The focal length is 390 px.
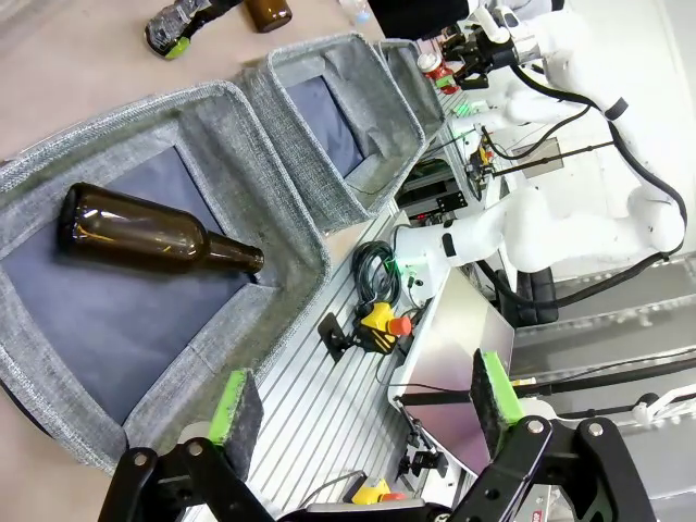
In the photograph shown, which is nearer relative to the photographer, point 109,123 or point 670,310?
point 109,123

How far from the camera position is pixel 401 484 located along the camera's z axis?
2.668 feet

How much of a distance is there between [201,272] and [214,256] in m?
0.04

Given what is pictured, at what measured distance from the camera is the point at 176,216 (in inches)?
11.34

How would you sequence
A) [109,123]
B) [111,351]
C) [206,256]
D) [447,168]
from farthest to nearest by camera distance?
[447,168]
[206,256]
[111,351]
[109,123]

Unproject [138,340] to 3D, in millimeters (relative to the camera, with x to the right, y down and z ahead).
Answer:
(-173, 60, 286)

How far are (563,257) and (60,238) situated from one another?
2.761 ft

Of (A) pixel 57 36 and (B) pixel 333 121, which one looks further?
(B) pixel 333 121

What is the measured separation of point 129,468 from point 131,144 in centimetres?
30.3

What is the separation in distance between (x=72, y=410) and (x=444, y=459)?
0.79 metres

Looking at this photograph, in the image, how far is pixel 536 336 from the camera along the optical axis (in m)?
3.25

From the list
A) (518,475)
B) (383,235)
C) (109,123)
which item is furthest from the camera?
(383,235)

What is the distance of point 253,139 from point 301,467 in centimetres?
50.8

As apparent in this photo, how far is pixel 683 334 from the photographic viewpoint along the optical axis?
2.29 metres

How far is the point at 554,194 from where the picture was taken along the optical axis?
3.09 m

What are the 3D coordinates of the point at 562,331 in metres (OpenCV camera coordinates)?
(1.876, 0.572, 3.130)

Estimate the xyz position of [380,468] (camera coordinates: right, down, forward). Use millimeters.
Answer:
(62, 433, 773)

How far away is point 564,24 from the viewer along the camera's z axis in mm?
600

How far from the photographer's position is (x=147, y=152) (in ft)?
1.04

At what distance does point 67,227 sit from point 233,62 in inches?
12.72

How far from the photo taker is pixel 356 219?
433 mm

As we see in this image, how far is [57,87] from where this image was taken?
0.24 meters

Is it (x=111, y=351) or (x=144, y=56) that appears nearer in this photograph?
(x=111, y=351)
